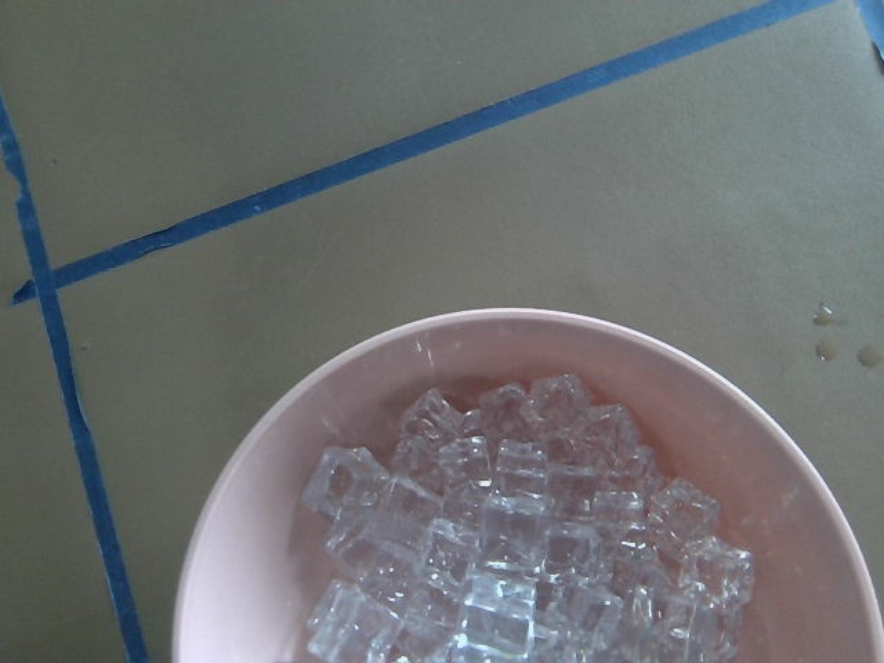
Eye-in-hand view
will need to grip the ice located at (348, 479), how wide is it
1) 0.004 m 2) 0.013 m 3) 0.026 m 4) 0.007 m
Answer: 3
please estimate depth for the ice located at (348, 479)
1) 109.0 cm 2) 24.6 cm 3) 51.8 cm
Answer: 2
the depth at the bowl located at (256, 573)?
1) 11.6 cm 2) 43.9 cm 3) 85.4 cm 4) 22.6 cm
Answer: 4
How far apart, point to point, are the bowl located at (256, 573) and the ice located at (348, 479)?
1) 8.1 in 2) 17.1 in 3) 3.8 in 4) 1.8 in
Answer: 4
